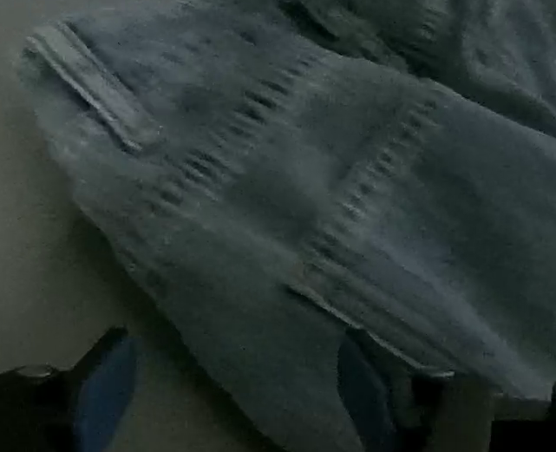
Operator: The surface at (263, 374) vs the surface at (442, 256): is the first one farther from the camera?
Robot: No
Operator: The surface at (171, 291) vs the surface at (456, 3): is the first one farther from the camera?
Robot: No
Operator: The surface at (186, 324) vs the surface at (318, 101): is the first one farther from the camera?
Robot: No
